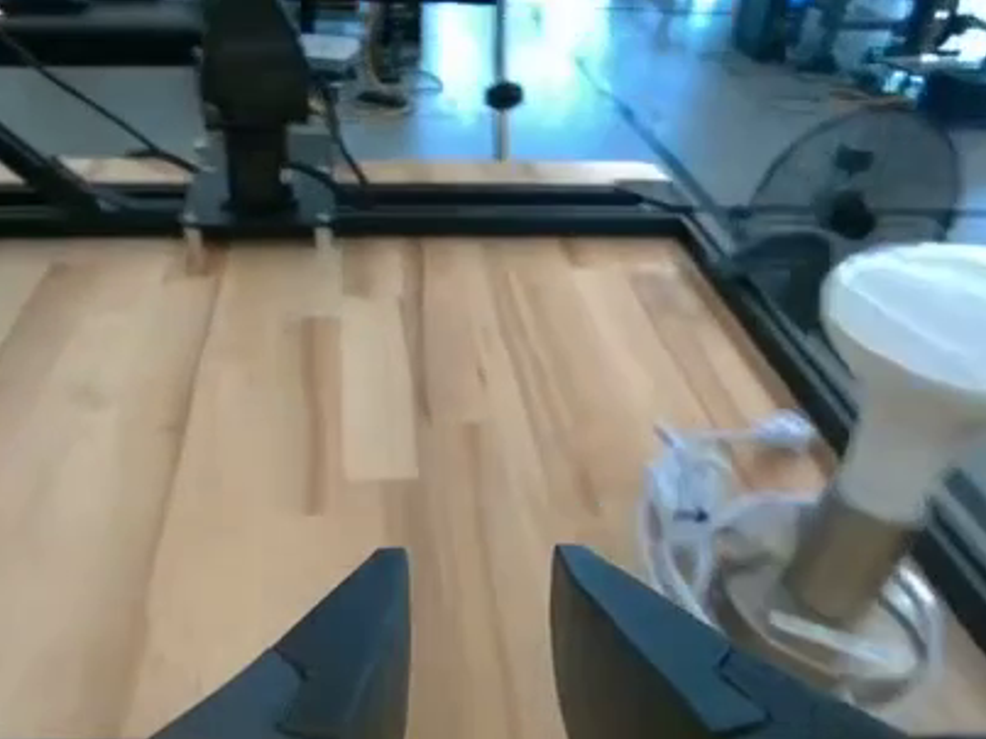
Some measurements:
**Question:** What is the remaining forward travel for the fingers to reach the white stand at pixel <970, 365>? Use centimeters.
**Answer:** 14.6 centimeters along the approach axis.

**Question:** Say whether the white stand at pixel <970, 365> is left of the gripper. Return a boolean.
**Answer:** false

